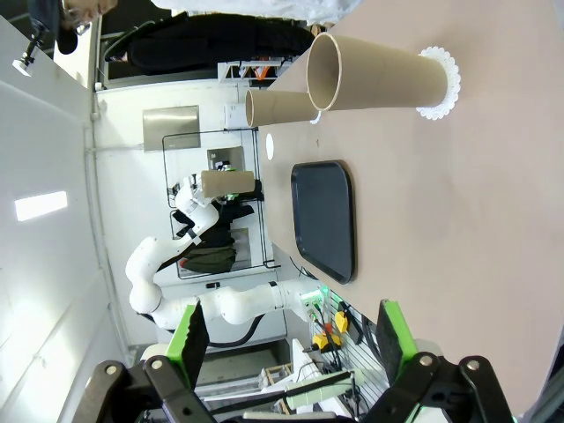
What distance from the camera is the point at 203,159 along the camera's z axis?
441.5cm

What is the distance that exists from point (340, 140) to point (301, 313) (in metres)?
0.77

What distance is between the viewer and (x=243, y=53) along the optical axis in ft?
7.48

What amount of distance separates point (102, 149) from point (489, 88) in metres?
4.74

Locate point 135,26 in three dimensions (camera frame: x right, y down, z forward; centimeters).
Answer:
(-219.0, -289.8, 371.8)

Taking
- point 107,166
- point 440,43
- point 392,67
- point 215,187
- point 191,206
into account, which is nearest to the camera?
point 392,67

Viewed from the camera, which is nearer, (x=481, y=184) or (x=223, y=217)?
(x=481, y=184)

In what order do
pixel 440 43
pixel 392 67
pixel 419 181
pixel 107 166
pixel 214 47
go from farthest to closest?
pixel 107 166, pixel 214 47, pixel 419 181, pixel 440 43, pixel 392 67

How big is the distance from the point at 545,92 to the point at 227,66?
3538mm

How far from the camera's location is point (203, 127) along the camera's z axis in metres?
4.37

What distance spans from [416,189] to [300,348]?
1.14 metres

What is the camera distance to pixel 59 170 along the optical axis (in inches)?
109.59

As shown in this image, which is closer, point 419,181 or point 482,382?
point 482,382

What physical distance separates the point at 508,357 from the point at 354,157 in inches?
16.91

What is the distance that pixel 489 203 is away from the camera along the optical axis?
305 millimetres

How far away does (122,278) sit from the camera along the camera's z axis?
4.23 m

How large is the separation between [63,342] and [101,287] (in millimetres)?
1573

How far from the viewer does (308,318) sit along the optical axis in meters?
1.19

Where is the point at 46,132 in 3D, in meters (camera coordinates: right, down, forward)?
(-2.335, -0.895, 2.434)

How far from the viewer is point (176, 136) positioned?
4.27 metres

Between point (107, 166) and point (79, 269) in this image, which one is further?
point (107, 166)

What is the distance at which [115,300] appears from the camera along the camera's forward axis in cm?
413.1

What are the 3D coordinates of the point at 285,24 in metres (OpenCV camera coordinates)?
(0.017, -1.740, 2.416)
